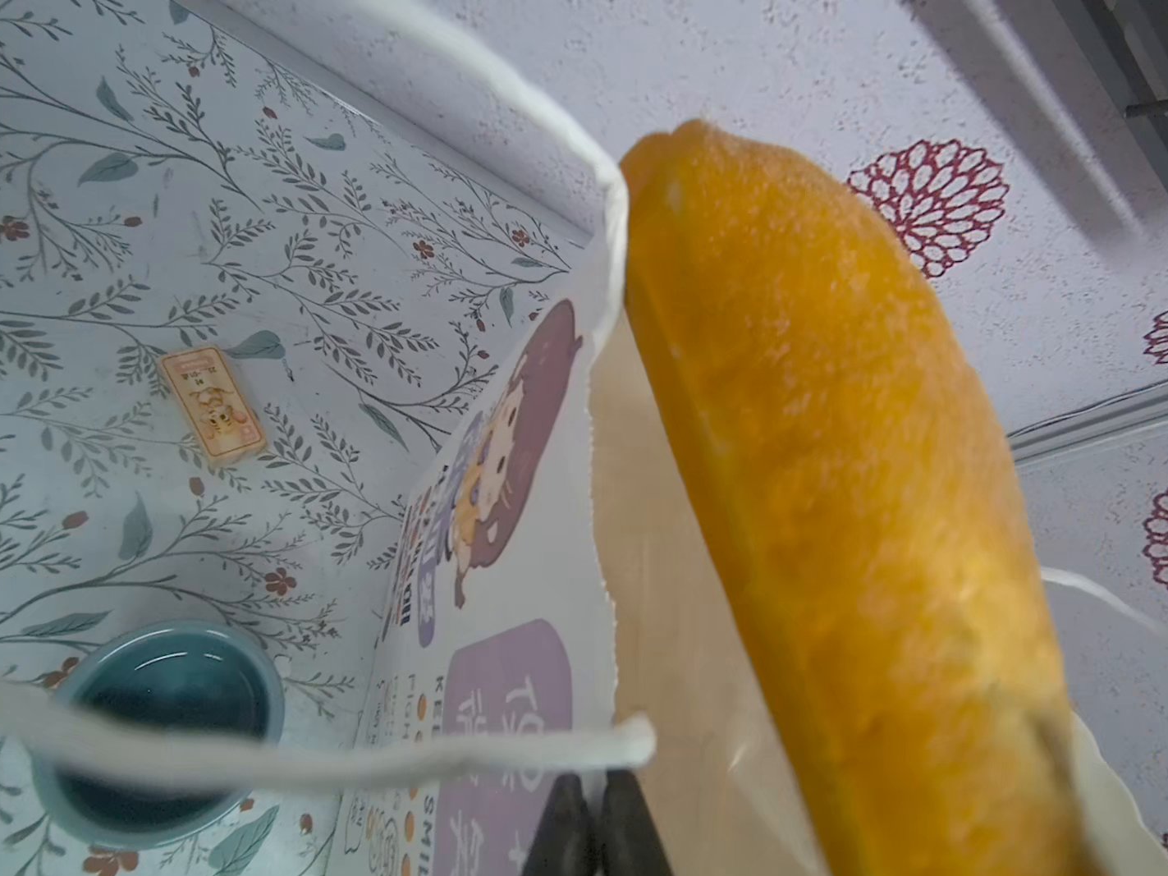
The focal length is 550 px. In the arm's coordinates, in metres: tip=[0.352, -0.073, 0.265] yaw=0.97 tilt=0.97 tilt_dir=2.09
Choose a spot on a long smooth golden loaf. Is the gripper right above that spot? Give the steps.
Long smooth golden loaf: pixel (840, 469)
Where the gripper would land: (596, 805)
Gap right in the image ~ 0.025 m
Gap up in the image ~ 0.050 m
Image right, in the arm's axes = (cos(yaw), sin(yaw)) = (cos(0.97), sin(0.97)) = (0.565, 0.825)
Image up, in the arm's axes = (-sin(yaw), cos(yaw)) = (-0.825, 0.565)
Move = gap right * image right + gap up * image up = 0.025 * (0.565, 0.825) + 0.050 * (-0.825, 0.565) = (-0.027, 0.049) m
New position = tip + move = (0.352, -0.073) + (-0.027, 0.049) = (0.325, -0.024) m
Distance to move = sqrt((-0.027)**2 + 0.049**2) = 0.056 m
Lined up (within 0.02 m)? 0.056 >= 0.02, so no
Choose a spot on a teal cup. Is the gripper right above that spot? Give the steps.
Teal cup: pixel (170, 716)
Where the gripper would land: (596, 805)
Gap right in the image ~ -0.077 m
Gap up in the image ~ 0.015 m
Image right, in the arm's axes = (cos(yaw), sin(yaw)) = (cos(0.97), sin(0.97)) = (0.565, 0.825)
Image up, in the arm's axes = (-sin(yaw), cos(yaw)) = (-0.825, 0.565)
Move = gap right * image right + gap up * image up = -0.077 * (0.565, 0.825) + 0.015 * (-0.825, 0.565) = (-0.056, -0.055) m
New position = tip + move = (0.352, -0.073) + (-0.056, -0.055) = (0.296, -0.128) m
Distance to move = sqrt((-0.056)**2 + (-0.055)**2) = 0.078 m
Lined up (within 0.02 m)? 0.078 >= 0.02, so no
